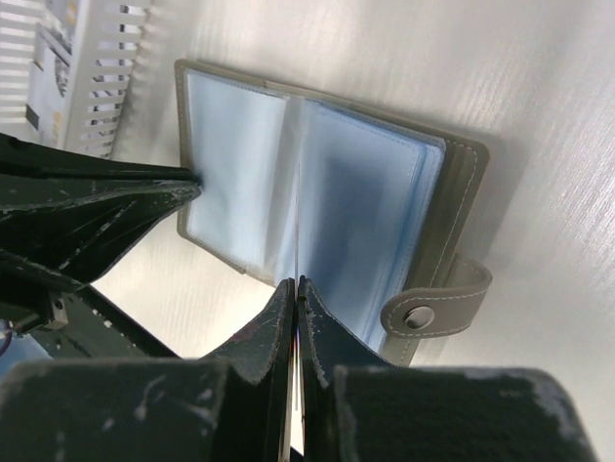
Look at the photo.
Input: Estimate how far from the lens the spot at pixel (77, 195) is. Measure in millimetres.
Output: The spot at pixel (77, 195) sits about 167 millimetres away.
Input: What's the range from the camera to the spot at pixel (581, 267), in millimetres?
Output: Around 131 millimetres.
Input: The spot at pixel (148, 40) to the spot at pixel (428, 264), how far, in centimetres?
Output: I get 19.1 centimetres.
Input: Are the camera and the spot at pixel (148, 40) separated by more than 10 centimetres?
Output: yep
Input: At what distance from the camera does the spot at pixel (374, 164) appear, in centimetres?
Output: Maybe 14.0 centimetres.
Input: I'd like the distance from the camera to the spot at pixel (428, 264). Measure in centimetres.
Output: It's about 14.2 centimetres away.
